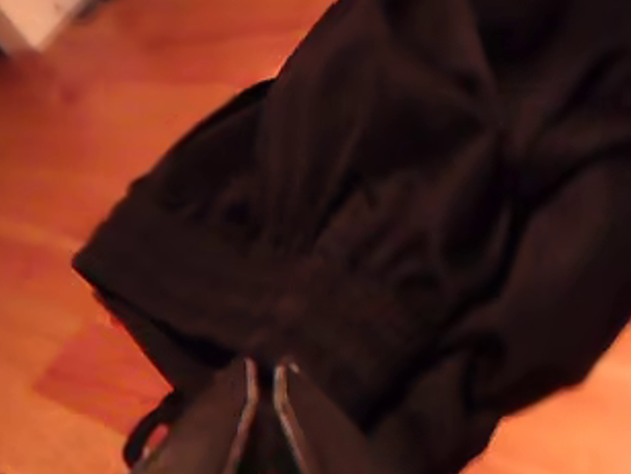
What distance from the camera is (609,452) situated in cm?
31.3

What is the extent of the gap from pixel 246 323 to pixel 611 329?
5.39 inches

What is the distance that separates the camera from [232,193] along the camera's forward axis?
478mm

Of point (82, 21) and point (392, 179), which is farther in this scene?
point (82, 21)

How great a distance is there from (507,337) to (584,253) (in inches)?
1.69

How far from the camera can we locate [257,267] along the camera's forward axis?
16.04 inches

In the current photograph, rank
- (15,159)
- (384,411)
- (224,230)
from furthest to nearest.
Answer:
(15,159) → (224,230) → (384,411)

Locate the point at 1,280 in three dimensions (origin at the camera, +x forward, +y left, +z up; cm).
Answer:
(58.1, 19.9, -2.8)

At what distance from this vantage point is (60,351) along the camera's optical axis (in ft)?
1.623

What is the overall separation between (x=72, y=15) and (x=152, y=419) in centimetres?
58.6

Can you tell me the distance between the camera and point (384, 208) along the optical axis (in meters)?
0.362

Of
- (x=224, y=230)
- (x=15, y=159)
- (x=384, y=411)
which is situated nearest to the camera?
(x=384, y=411)

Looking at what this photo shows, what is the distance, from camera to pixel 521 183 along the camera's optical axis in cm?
36.8

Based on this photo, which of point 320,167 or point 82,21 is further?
point 82,21

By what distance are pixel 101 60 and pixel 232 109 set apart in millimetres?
278

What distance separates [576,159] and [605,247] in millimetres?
39

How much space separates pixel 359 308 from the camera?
0.345 m

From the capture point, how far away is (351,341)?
0.339 meters

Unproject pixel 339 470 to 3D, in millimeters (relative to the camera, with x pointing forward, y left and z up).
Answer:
(88, -2, -22)

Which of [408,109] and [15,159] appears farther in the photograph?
[15,159]

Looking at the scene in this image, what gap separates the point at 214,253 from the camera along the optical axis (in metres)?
0.437

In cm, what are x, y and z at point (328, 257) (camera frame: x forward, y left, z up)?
(36.5, -0.5, -0.8)

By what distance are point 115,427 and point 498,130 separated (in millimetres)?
218
